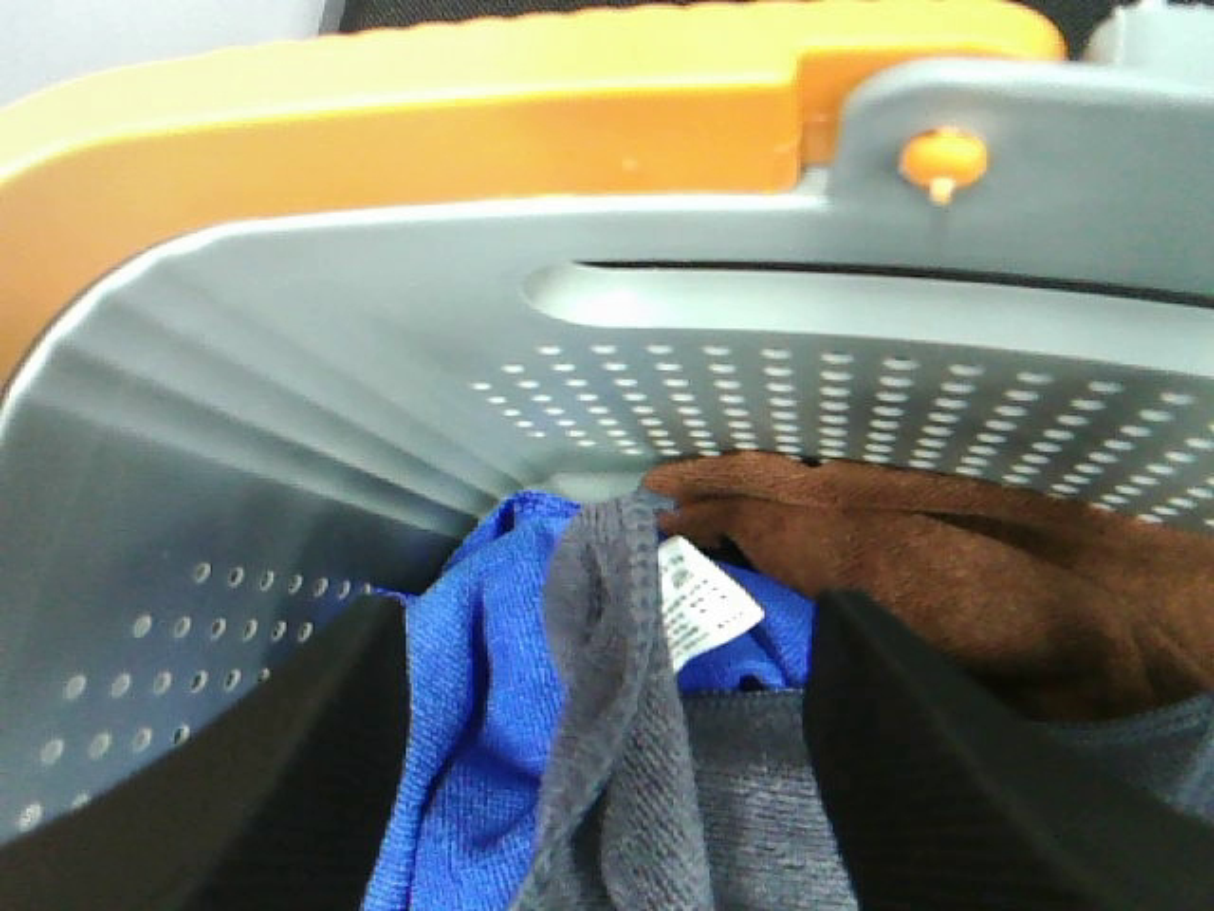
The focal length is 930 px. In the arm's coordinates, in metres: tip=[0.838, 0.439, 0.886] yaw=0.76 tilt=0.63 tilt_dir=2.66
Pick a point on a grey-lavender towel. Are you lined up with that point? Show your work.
Grey-lavender towel: pixel (626, 799)
Spot straight below the gripper: (635, 655)
Offset right in the picture ≈ -0.002 m
Offset up in the picture ≈ -0.023 m
Picture right, in the arm's axes = (cos(yaw), sin(yaw)) = (cos(0.76), sin(0.76)) = (0.725, 0.689)
Picture up, in the arm's axes = (-sin(yaw), cos(yaw)) = (-0.689, 0.725)
Move = offset right × picture right + offset up × picture up = -0.002 × (0.725, 0.689) + (-0.023) × (-0.689, 0.725) = (0.014, -0.018) m
New position = tip + move = (0.838, 0.439) + (0.014, -0.018) = (0.852, 0.421) m
Distance to move = √(0.014² + (-0.018)²) = 0.023 m
Lined up (within 0.02 m)? 0.023 ≥ 0.02, so no
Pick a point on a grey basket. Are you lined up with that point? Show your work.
Grey basket: pixel (287, 380)
Spot straight below the gripper: (635, 655)
Offset right in the picture ≈ -0.062 m
Offset up in the picture ≈ 0.045 m
Picture right, in the arm's axes = (cos(yaw), sin(yaw)) = (cos(0.76), sin(0.76)) = (0.725, 0.689)
Picture up, in the arm's axes = (-sin(yaw), cos(yaw)) = (-0.689, 0.725)
Move = offset right × picture right + offset up × picture up = -0.062 × (0.725, 0.689) + 0.045 × (-0.689, 0.725) = (-0.076, -0.010) m
New position = tip + move = (0.838, 0.439) + (-0.076, -0.010) = (0.762, 0.429) m
Distance to move = √((-0.076)² + (-0.010)²) = 0.077 m
Lined up (within 0.02 m)? 0.077 ≥ 0.02, so no
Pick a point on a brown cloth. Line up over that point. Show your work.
Brown cloth: pixel (949, 572)
Spot straight below the gripper: (635, 655)
Offset right in the picture ≈ 0.057 m
Offset up in the picture ≈ 0.016 m
Picture right, in the arm's axes = (cos(yaw), sin(yaw)) = (cos(0.76), sin(0.76)) = (0.725, 0.689)
Picture up, in the arm's axes = (-sin(yaw), cos(yaw)) = (-0.689, 0.725)
Move = offset right × picture right + offset up × picture up = 0.057 × (0.725, 0.689) + 0.016 × (-0.689, 0.725) = (0.030, 0.051) m
New position = tip + move = (0.838, 0.439) + (0.030, 0.051) = (0.868, 0.490) m
Distance to move = √(0.030² + 0.051²) = 0.059 m
Lined up already (within 0.02 m)? 0.059 ≥ 0.02, so no
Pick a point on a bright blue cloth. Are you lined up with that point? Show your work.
Bright blue cloth: pixel (477, 705)
Spot straight below the gripper: (635, 655)
Offset right in the picture ≈ -0.039 m
Offset up in the picture ≈ -0.012 m
Picture right, in the arm's axes = (cos(yaw), sin(yaw)) = (cos(0.76), sin(0.76)) = (0.725, 0.689)
Picture up, in the arm's axes = (-sin(yaw), cos(yaw)) = (-0.689, 0.725)
Move = offset right × picture right + offset up × picture up = -0.039 × (0.725, 0.689) + (-0.012) × (-0.689, 0.725) = (-0.020, -0.036) m
New position = tip + move = (0.838, 0.439) + (-0.020, -0.036) = (0.818, 0.403) m
Distance to move = √((-0.020)² + (-0.036)²) = 0.041 m
Lined up (within 0.02 m)? 0.041 ≥ 0.02, so no
